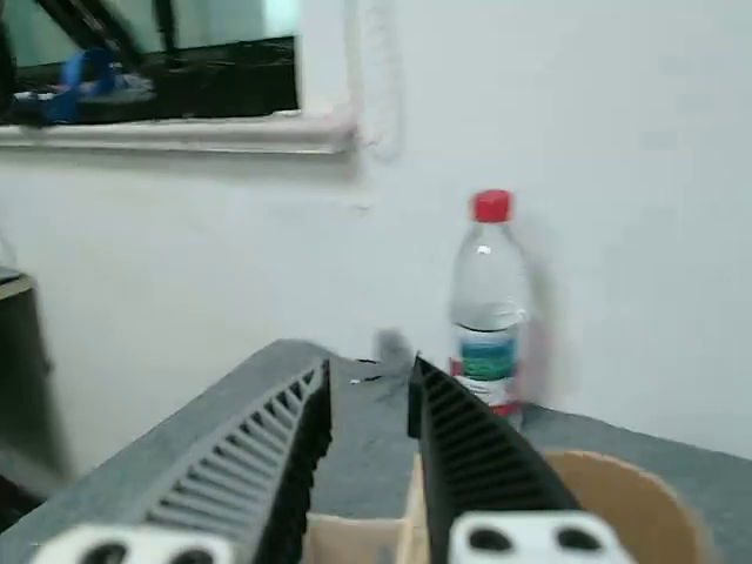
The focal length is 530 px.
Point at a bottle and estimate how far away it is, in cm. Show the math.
Position in the image: (489, 306)
Edge pixels: (450, 306), (527, 311)
Size in pixels = √((527 - 450)² + (311 - 306)²) = 77 px
Real size ≈ 6.1 cm
Distance from the camera = focal length × real size / size in pixels = 530 × 6.1 / 77 = 42.0 cm
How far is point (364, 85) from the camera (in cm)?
49.5
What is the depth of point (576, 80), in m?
0.405
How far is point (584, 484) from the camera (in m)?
0.198
